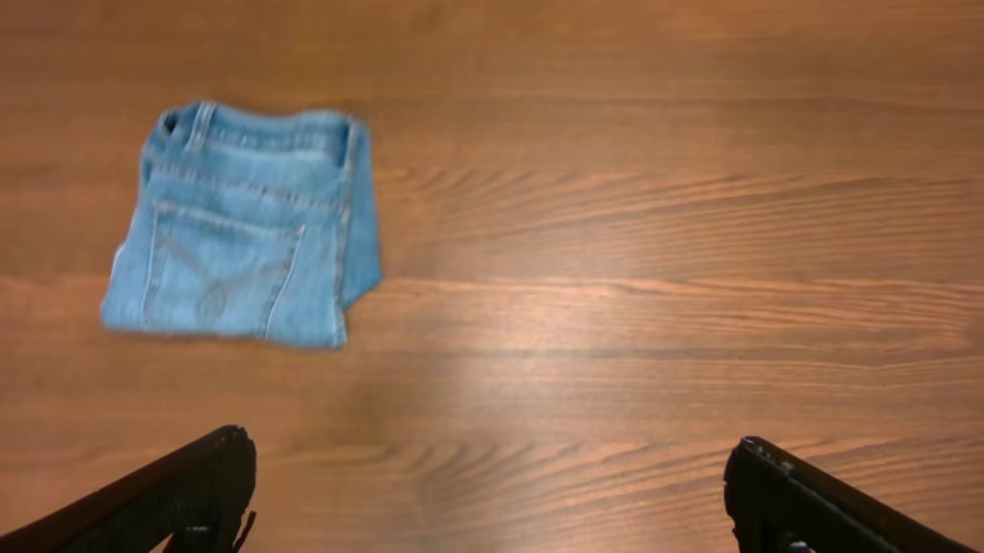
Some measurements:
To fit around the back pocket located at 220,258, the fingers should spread 11.8 cm.
